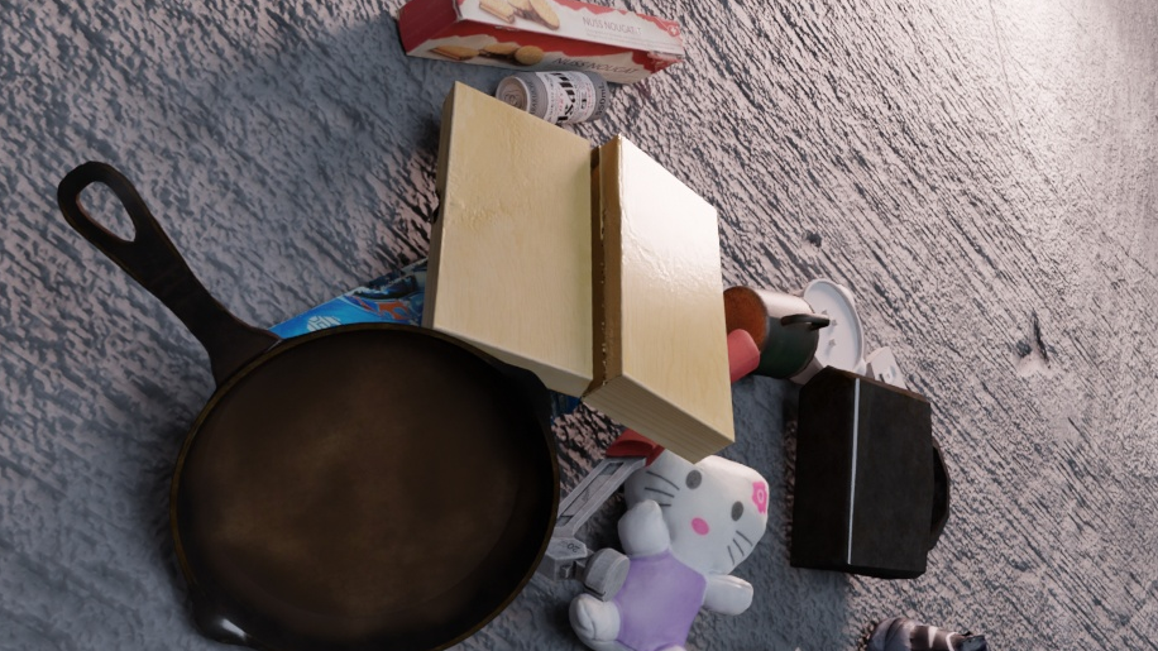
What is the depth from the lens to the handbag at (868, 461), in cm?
119.1
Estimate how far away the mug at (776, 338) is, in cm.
110.1
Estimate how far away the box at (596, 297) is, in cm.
88.5
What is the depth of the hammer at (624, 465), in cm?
93.0
